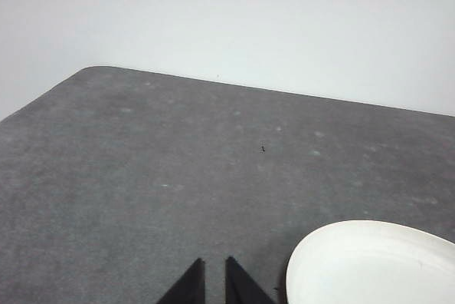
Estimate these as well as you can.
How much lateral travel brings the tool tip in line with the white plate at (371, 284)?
128mm right

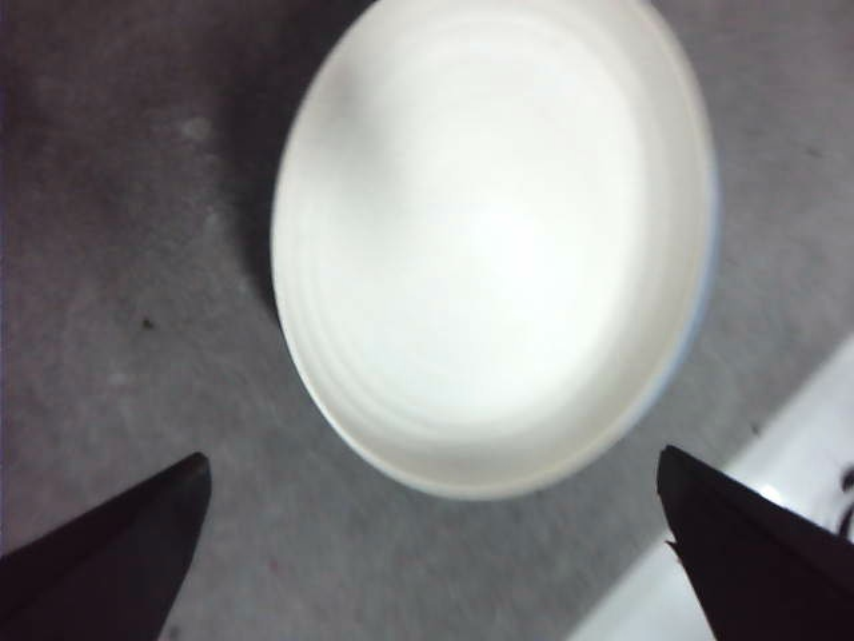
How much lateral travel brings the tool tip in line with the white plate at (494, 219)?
23mm right

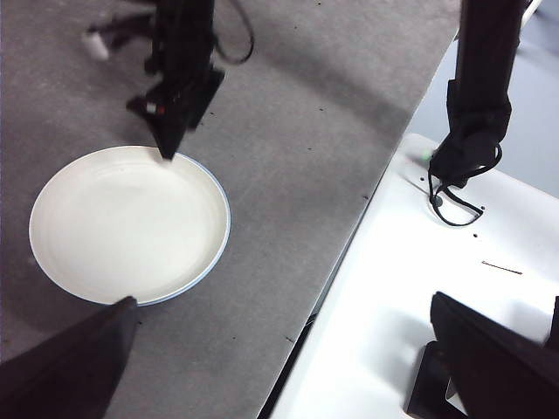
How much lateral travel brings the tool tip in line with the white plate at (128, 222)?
185mm left

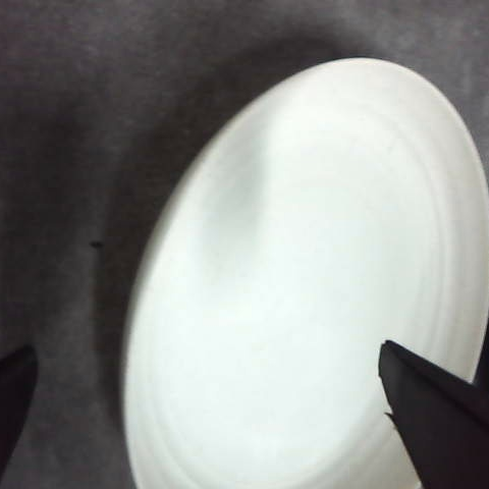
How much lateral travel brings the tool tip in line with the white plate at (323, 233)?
48mm right

